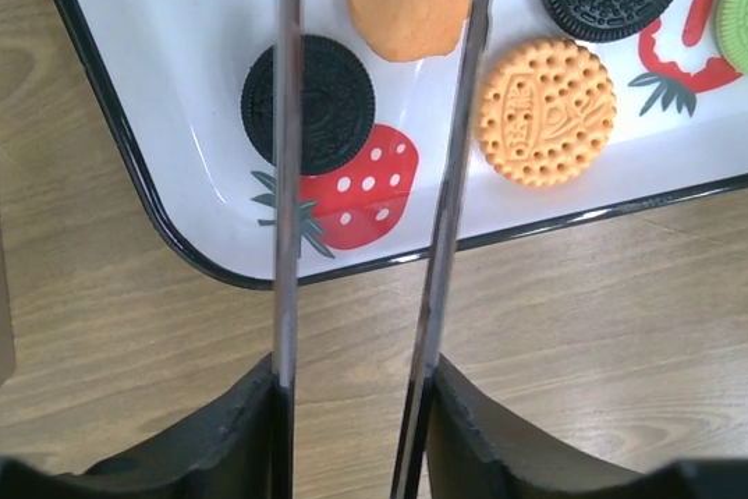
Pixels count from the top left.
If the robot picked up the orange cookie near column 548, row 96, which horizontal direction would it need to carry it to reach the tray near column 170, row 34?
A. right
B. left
B. left

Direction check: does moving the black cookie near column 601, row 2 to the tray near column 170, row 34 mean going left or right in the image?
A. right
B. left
B. left

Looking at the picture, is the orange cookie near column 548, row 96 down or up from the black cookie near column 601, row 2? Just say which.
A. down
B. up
A. down

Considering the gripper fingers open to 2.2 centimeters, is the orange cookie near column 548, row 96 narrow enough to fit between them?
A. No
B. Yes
A. No

